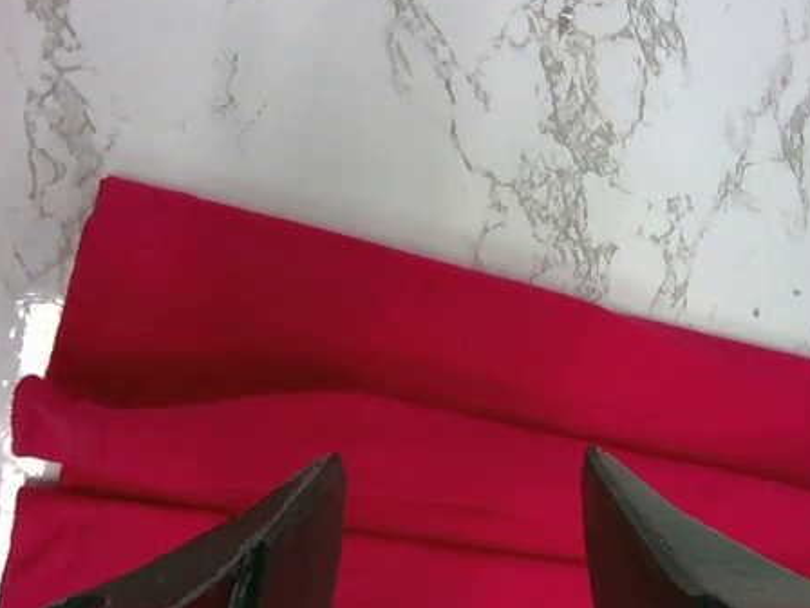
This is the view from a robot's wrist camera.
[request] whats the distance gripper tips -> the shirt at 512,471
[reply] 102 millimeters
